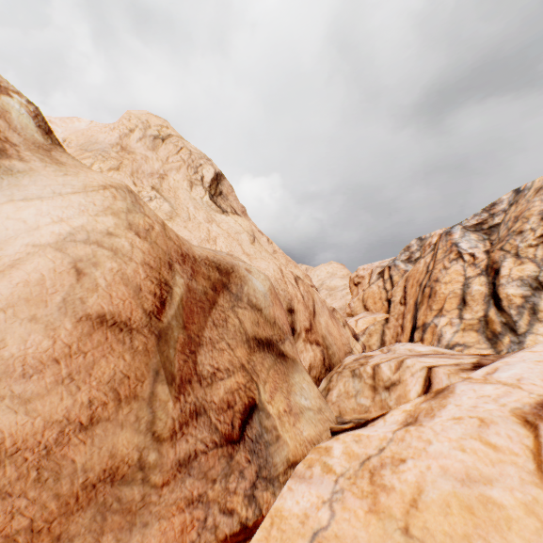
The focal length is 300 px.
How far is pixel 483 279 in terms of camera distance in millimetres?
16226

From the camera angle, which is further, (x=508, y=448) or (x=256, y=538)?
(x=256, y=538)

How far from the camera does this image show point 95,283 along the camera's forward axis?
14.4 ft

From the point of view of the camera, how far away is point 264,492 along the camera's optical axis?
17.2 ft

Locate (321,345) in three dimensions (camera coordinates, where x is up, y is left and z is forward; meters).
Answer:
(-2.62, -1.76, 10.78)

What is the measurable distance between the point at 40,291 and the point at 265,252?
10.2 metres

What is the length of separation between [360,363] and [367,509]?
473cm

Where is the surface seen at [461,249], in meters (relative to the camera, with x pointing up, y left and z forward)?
(1.40, -11.99, 18.89)

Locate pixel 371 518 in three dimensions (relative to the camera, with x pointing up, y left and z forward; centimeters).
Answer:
(-346, -140, 436)

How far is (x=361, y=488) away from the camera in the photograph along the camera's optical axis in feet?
15.7

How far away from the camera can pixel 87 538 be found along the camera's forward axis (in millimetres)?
3755

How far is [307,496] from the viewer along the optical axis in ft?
16.9

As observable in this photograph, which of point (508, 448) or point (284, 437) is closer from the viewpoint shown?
point (508, 448)

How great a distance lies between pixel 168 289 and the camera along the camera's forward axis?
5.21 m

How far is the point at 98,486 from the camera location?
384 centimetres

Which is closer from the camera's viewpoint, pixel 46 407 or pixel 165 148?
pixel 46 407

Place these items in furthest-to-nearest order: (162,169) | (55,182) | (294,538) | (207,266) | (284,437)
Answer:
(162,169) → (207,266) → (284,437) → (55,182) → (294,538)

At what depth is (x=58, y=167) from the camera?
5701 millimetres

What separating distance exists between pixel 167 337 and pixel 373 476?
3.90m

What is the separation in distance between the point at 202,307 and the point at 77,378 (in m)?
2.80

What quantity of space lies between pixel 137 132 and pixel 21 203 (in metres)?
11.1

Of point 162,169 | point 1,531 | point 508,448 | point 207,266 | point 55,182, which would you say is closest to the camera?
point 1,531

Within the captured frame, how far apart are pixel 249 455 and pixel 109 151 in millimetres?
13873
